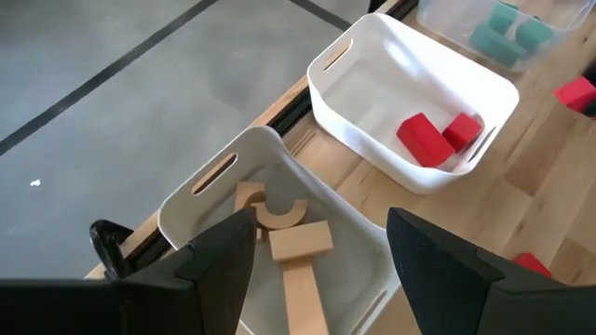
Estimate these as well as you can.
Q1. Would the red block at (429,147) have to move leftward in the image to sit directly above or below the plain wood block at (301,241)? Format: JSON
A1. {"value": "yes"}

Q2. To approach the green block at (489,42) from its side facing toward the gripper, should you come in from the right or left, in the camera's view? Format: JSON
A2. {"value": "left"}

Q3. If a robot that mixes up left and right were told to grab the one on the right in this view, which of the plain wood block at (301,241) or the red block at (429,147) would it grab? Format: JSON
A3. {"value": "the plain wood block"}

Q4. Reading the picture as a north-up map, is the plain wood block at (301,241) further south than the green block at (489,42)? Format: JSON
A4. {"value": "yes"}

